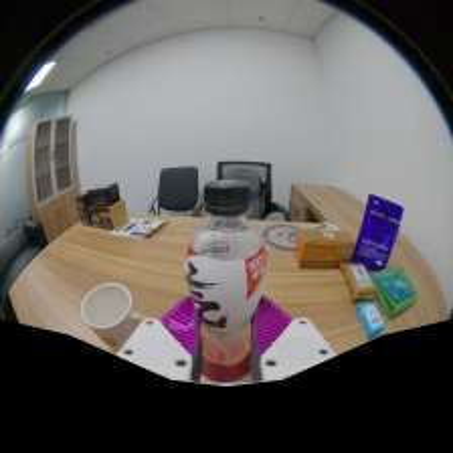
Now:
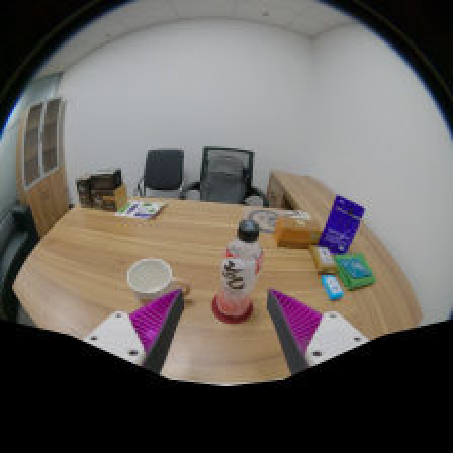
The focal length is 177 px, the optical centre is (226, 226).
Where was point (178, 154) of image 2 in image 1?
[193, 172]
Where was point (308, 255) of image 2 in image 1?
[339, 278]
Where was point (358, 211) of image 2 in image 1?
[397, 212]
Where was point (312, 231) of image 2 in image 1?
[343, 244]
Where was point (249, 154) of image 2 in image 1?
[267, 167]
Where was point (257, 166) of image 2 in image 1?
[277, 180]
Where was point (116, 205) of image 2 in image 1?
[112, 222]
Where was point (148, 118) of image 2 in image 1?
[160, 136]
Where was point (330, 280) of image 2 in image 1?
[369, 309]
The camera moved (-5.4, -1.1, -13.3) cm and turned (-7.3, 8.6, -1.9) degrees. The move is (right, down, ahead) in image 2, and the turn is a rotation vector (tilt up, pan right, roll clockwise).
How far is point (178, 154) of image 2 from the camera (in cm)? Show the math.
In image 1: (193, 172)
Lens distortion: too large to triangulate
Depth by eye ≈ 147.1 cm
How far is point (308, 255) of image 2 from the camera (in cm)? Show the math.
In image 1: (339, 278)
Lens distortion: too large to triangulate
Depth by eye ≈ 53.3 cm
